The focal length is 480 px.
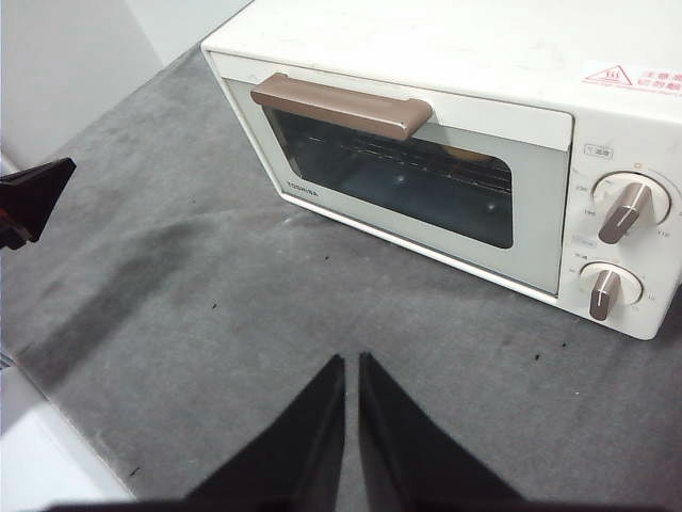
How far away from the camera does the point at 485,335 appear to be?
1.261 ft

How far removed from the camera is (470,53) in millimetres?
276

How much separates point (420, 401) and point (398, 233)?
0.15 metres

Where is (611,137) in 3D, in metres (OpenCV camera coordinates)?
(0.123, -0.055, 0.227)

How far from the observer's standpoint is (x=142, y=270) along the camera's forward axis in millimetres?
543

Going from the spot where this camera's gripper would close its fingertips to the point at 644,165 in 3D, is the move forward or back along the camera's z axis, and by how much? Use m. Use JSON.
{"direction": "forward", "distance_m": 0.104}

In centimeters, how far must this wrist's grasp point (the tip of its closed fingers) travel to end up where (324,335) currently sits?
30.6

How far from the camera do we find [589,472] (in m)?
0.31

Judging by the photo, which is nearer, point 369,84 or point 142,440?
point 369,84

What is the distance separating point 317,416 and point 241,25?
0.38 metres

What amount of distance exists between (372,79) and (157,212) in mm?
401

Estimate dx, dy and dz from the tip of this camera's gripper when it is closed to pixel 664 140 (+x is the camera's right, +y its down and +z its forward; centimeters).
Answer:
(13.7, -8.0, 8.9)

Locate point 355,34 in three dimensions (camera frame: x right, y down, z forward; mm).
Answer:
(4, -149, 328)

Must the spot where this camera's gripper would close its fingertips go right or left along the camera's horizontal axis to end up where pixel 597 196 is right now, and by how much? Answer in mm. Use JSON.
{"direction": "right", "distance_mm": 129}

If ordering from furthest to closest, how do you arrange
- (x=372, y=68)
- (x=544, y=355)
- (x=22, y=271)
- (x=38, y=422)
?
(x=22, y=271) → (x=38, y=422) → (x=544, y=355) → (x=372, y=68)

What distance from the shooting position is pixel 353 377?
0.39 metres

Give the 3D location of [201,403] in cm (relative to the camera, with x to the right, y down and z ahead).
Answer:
(-12.7, 12.9, 41.5)

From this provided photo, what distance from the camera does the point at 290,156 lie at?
1.527 ft

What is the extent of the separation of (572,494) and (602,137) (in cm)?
22.0

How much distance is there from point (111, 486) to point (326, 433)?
38.8cm

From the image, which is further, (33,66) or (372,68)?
(33,66)

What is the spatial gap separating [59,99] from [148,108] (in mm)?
707

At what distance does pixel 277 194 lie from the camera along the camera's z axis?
0.56 m

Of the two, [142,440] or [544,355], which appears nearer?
[544,355]

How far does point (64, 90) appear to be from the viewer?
1293 mm

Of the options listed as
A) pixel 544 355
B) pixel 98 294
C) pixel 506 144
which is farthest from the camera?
pixel 98 294

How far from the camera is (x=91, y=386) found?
18.03 inches
